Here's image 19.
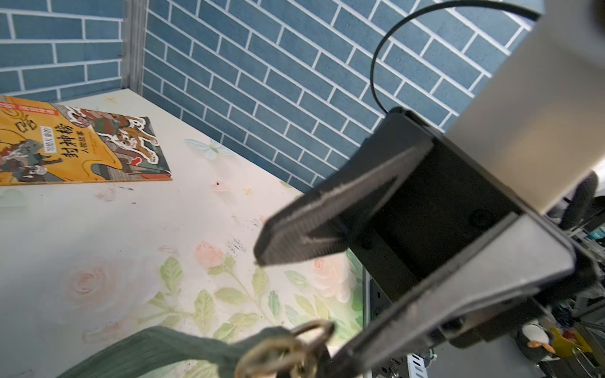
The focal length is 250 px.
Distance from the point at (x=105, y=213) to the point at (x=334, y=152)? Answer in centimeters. 48.4 centimetres.
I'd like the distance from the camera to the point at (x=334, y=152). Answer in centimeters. 64.8 centimetres.
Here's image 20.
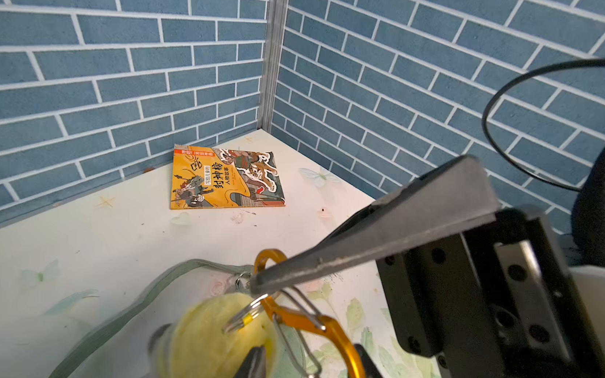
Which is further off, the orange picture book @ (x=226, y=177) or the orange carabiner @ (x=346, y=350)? The orange picture book.
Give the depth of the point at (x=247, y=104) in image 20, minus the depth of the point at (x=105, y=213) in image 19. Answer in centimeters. 35.6 centimetres.
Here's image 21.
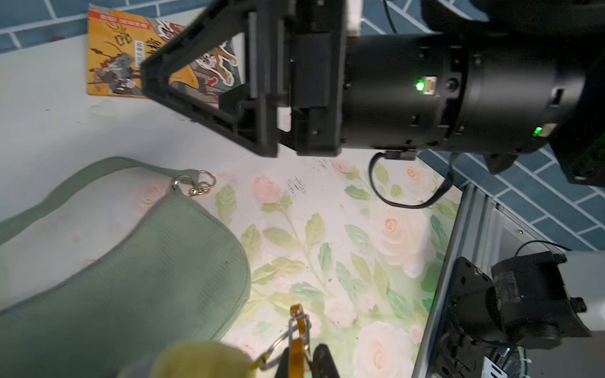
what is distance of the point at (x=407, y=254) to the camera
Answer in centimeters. 39.5 centimetres.
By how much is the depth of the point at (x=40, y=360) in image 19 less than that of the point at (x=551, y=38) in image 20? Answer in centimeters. 16.5 centimetres.
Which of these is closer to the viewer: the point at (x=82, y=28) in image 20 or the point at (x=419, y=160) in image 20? The point at (x=82, y=28) in image 20.
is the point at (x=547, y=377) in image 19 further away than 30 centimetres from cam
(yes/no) Yes.
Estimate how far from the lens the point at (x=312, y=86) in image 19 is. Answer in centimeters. 58.7 centimetres.
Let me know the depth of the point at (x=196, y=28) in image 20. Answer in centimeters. 51.1 centimetres.
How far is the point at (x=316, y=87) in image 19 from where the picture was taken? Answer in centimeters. 58.6 centimetres.
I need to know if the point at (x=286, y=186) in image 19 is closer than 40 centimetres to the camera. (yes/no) No.
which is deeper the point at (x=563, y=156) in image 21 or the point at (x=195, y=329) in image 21 The point at (x=195, y=329) in image 21.
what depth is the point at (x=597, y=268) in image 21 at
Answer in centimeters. 23.3 centimetres.
